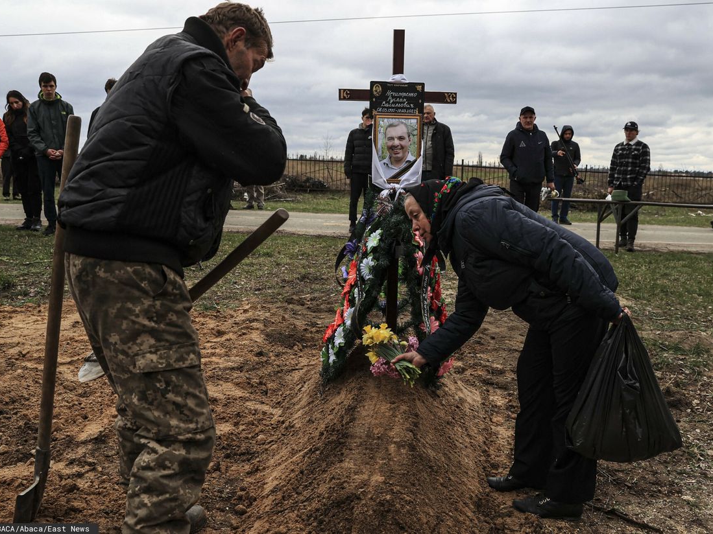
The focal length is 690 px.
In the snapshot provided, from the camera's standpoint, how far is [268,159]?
230cm

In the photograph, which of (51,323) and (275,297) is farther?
(275,297)

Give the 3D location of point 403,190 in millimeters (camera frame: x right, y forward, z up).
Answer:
(285, 4177, 464)

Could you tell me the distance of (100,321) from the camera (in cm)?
228

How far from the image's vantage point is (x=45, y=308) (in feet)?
21.6

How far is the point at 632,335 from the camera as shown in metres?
2.95

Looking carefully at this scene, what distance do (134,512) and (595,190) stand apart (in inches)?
941

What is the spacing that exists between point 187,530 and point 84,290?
887 mm

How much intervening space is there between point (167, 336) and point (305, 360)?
3118 millimetres

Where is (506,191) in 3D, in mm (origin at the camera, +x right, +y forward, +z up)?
(722, 3292, 364)

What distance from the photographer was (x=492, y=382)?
16.5 feet

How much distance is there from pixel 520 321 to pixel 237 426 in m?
3.43

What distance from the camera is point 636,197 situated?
435 inches

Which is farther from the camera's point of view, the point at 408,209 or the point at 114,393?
the point at 114,393

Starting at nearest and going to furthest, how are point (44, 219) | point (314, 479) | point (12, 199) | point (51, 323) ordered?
point (51, 323), point (314, 479), point (44, 219), point (12, 199)

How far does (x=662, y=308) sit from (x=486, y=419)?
146 inches

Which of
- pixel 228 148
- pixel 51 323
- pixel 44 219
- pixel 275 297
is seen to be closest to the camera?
pixel 228 148

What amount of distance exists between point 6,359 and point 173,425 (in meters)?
3.40

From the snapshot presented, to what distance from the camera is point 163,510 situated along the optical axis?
224 cm

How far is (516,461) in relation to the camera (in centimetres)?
353

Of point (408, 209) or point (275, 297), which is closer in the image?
point (408, 209)

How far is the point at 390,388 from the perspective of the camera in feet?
12.9

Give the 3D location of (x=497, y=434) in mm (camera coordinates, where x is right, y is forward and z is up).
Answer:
(870, 4220, -1035)
